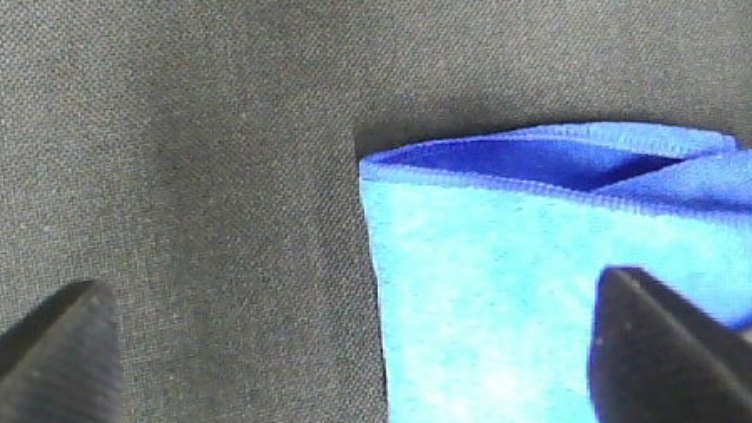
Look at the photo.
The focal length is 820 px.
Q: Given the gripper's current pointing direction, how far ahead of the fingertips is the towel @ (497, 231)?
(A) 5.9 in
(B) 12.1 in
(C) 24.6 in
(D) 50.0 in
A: A
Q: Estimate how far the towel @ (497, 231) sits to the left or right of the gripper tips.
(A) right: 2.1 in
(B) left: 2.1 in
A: A
